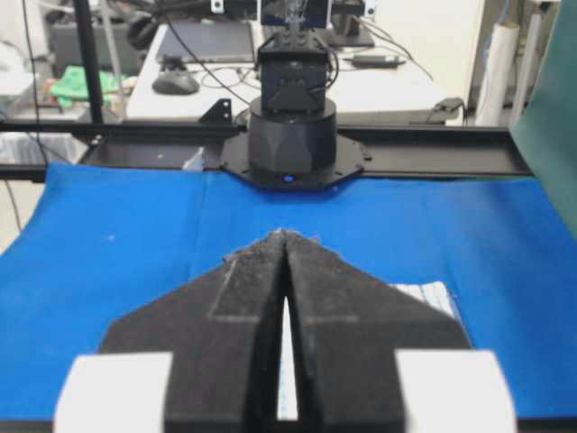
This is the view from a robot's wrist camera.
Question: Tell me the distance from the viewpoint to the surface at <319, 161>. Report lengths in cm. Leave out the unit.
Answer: 72.8

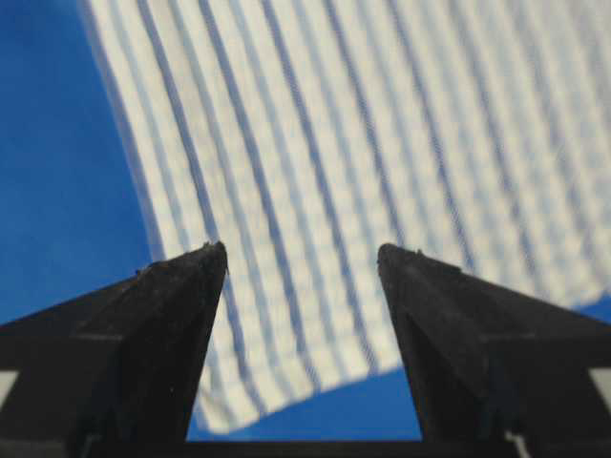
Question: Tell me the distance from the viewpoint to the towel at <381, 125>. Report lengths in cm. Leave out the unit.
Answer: 27.5

